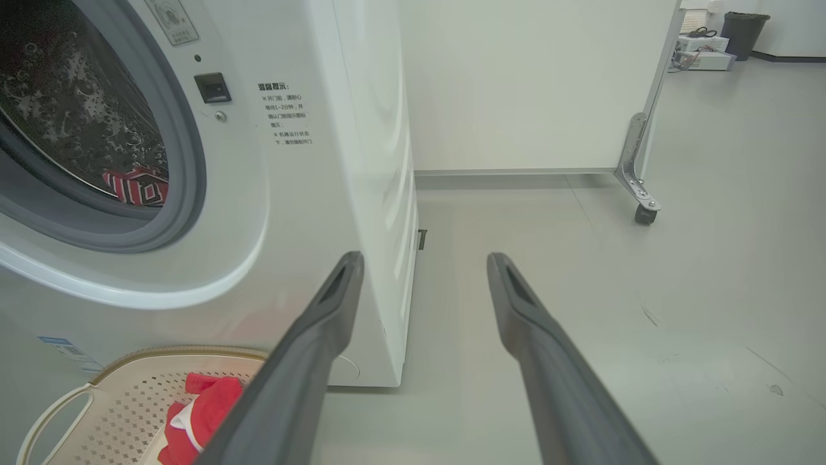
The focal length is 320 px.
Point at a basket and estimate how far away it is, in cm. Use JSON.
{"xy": [113, 434], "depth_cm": 40.2}
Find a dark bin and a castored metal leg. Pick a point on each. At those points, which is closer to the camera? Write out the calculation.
Dark bin: at (744, 23), depth: about 178.0 cm
Castored metal leg: at (626, 170), depth: about 84.6 cm
Compare the depths: 84.6 < 178.0
Answer: castored metal leg
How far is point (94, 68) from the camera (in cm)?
51.1
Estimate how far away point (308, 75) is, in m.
0.209
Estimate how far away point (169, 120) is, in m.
0.247
